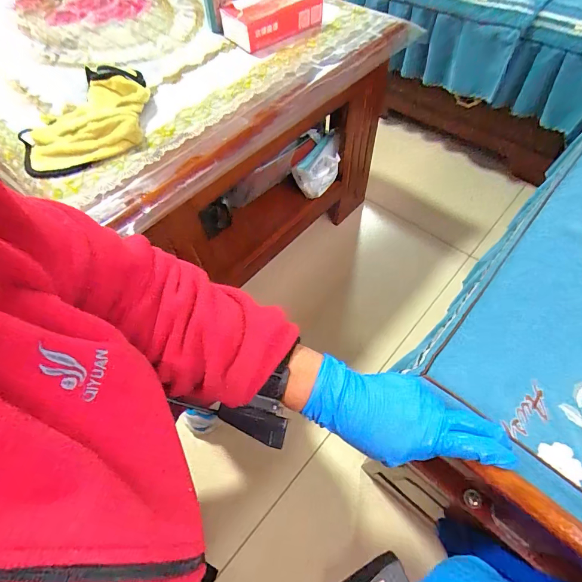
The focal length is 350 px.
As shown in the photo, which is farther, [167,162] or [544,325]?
[167,162]

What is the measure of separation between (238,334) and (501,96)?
104.8 centimetres

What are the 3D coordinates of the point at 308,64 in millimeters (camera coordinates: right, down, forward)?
(32, -405, 623)

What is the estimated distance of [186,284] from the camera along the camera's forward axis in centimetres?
32.1

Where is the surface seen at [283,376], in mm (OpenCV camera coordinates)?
(-7, 78, 319)

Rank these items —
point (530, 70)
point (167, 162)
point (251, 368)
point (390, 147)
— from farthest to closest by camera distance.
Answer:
point (390, 147) > point (530, 70) > point (167, 162) > point (251, 368)

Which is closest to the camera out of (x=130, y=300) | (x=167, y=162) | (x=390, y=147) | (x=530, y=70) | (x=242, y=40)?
(x=130, y=300)

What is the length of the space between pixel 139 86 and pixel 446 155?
105.0 cm

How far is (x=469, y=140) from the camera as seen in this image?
1128 mm

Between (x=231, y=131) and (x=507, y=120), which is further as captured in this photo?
(x=507, y=120)

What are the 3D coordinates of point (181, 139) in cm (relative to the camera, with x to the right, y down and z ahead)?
(-16.9, -23.4, 53.9)

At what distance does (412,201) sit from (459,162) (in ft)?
1.07

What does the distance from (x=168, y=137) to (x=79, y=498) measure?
0.51 metres

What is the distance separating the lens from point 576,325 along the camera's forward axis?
0.41m

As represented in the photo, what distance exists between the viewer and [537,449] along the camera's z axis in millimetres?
340

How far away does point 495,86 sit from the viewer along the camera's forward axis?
93.0 cm

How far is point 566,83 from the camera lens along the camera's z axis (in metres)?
0.83

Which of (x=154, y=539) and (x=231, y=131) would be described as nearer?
(x=154, y=539)

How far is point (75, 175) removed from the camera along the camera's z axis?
0.50 m

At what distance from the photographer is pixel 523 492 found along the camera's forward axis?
1.004ft

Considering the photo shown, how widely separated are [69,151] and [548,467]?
71.8 centimetres

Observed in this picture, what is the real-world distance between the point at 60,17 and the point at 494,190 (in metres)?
1.33

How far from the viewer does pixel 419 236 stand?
1.02m
